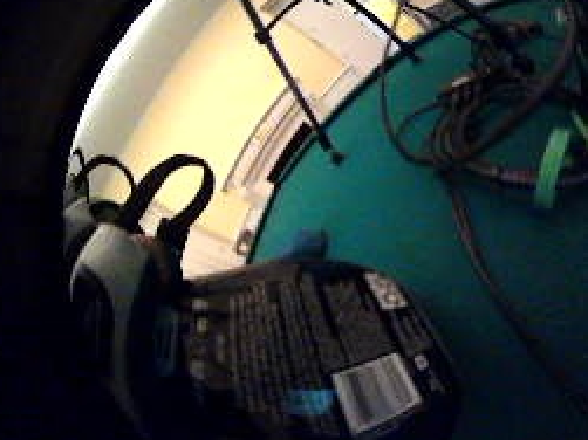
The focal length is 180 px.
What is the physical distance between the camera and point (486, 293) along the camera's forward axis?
7.0 centimetres

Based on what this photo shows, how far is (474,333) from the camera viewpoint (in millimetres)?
66

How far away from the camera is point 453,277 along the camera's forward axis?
101 millimetres

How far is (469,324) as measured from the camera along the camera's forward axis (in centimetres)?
7.2

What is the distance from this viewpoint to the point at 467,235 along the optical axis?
98mm

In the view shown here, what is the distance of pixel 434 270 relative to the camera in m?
0.12
